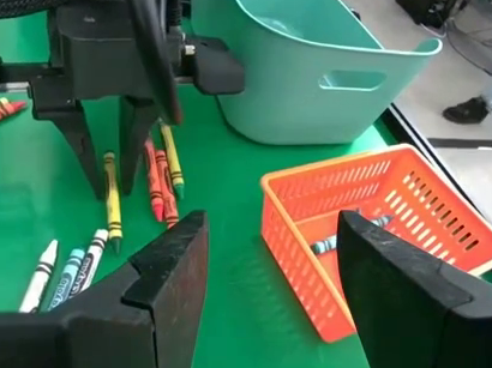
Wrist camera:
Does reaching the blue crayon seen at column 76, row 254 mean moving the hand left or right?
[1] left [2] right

[1] left

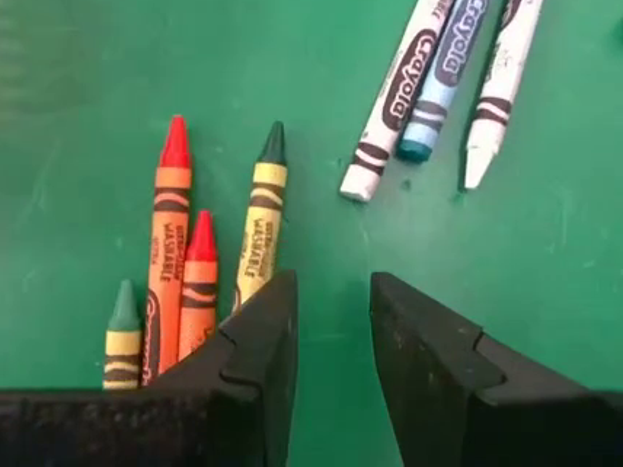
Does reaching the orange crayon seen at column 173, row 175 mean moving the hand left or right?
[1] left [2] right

[1] left

